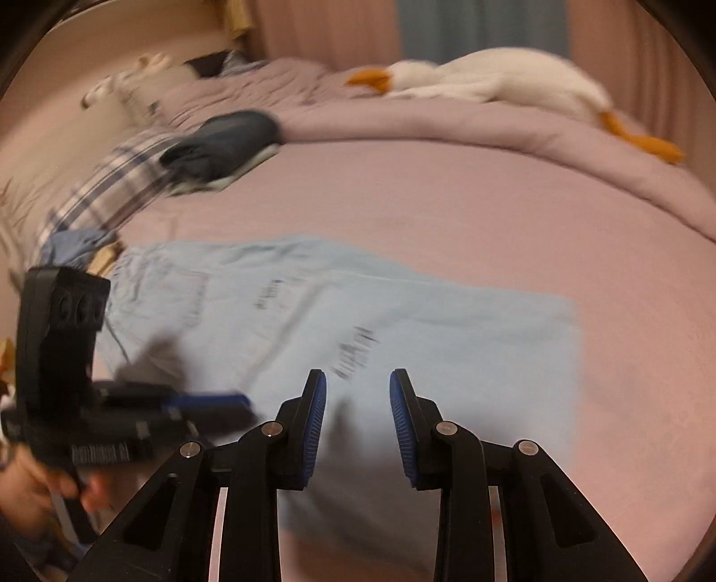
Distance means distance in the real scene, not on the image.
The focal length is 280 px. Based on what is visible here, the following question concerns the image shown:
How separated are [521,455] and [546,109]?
2.174 ft

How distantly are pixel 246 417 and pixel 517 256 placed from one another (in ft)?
0.864

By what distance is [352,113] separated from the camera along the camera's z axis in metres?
0.459

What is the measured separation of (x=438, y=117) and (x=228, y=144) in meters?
0.391

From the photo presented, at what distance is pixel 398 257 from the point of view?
0.812ft

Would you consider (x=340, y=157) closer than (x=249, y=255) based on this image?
No

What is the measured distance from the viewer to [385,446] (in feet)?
0.491

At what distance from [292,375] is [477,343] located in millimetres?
132

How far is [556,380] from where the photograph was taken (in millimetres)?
149

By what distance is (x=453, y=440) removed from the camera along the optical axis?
0.071m

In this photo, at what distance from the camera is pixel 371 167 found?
1.270 ft

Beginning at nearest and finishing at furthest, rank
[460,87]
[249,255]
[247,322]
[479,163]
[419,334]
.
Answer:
1. [419,334]
2. [247,322]
3. [249,255]
4. [479,163]
5. [460,87]

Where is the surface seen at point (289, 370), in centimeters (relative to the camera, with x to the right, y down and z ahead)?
(-4.8, 4.6, 19.4)

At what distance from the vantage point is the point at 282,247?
250 millimetres

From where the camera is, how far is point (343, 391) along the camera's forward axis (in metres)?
0.177

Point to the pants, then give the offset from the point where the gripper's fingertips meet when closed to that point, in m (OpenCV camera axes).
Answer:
[358, 323], offset (0.001, -0.025, 0.079)

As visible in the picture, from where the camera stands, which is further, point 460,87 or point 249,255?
point 460,87

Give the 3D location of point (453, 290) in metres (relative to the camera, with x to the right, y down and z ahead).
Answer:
(0.078, -0.013, 0.211)
